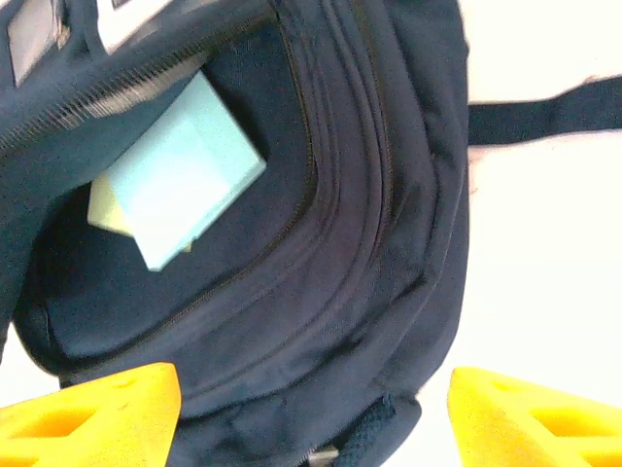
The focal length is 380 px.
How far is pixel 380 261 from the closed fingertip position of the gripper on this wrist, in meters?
0.075

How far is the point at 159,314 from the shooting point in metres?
0.191

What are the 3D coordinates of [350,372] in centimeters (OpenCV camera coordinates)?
(1.7, 6.3, 17.2)

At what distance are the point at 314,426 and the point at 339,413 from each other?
15mm

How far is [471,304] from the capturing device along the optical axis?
8.02 inches

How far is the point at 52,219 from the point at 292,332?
16.6 cm

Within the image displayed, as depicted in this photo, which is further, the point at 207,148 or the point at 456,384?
the point at 207,148

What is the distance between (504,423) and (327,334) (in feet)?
0.342

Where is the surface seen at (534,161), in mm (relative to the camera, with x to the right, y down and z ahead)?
(113, -36, 192)

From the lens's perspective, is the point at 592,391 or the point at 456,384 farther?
the point at 592,391

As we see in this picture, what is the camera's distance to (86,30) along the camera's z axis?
23.6cm

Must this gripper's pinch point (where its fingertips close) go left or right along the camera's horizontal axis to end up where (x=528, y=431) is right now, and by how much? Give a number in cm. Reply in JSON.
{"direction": "right", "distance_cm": 3.5}

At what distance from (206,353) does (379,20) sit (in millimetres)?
173

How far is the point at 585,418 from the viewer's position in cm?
6.8

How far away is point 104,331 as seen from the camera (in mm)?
208

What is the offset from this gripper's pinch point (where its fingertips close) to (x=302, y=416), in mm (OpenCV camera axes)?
(-6, 54, 91)

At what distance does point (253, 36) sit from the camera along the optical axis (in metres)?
0.174

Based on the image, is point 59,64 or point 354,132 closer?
point 354,132

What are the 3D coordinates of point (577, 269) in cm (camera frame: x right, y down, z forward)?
(12.8, 1.8, 18.2)

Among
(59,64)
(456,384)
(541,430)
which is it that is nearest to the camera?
(541,430)

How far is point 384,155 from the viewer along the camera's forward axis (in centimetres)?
15.1

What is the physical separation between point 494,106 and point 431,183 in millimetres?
79

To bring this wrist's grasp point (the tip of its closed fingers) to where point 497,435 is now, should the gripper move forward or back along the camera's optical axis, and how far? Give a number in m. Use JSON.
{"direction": "back", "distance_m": 0.023}

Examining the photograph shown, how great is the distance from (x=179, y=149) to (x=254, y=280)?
0.077 metres

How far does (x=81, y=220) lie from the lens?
0.222 meters

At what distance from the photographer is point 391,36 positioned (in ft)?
0.536

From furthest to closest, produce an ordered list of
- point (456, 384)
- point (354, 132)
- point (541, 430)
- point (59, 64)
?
point (59, 64), point (354, 132), point (456, 384), point (541, 430)
